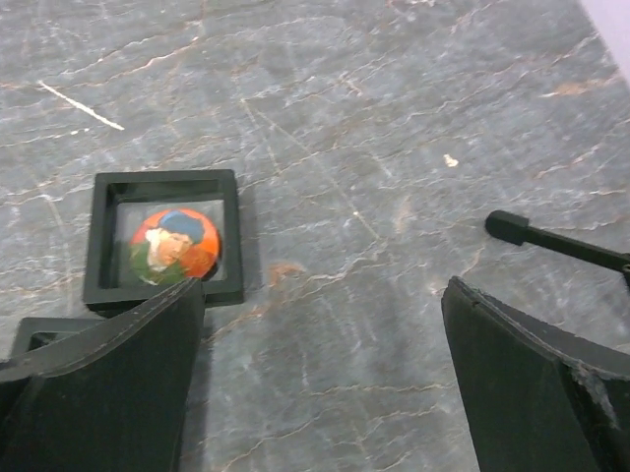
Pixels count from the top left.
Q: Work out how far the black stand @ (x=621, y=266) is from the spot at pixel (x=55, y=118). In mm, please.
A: The distance is about 321 millimeters.
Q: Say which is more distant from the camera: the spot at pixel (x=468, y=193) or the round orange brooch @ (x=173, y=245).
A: The spot at pixel (x=468, y=193) is deeper.
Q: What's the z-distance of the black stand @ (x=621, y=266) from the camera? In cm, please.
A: Roughly 19.6 centimeters from the viewpoint.
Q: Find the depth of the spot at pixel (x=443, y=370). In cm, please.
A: Close to 20.4 centimeters.
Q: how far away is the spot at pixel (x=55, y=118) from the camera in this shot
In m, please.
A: It's 0.261 meters away.
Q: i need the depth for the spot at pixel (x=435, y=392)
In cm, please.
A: It's about 19.9 centimeters away.
